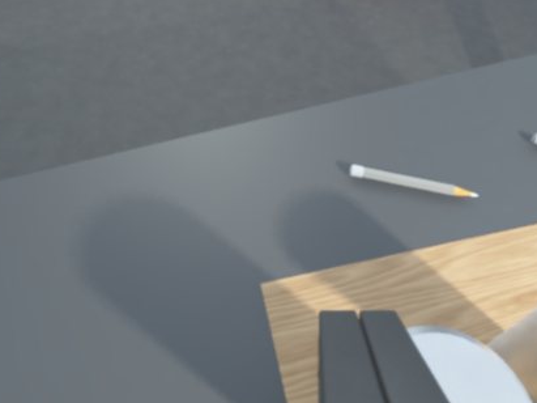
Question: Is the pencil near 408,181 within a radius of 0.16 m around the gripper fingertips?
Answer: no

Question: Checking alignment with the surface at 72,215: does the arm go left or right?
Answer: left

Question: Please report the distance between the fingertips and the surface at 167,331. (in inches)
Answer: about 7.7 in

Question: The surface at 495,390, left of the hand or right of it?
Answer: right

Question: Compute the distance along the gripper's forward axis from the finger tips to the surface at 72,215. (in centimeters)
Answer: about 20.1 cm

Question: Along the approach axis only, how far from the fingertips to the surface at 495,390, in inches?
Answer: about 1.8 in

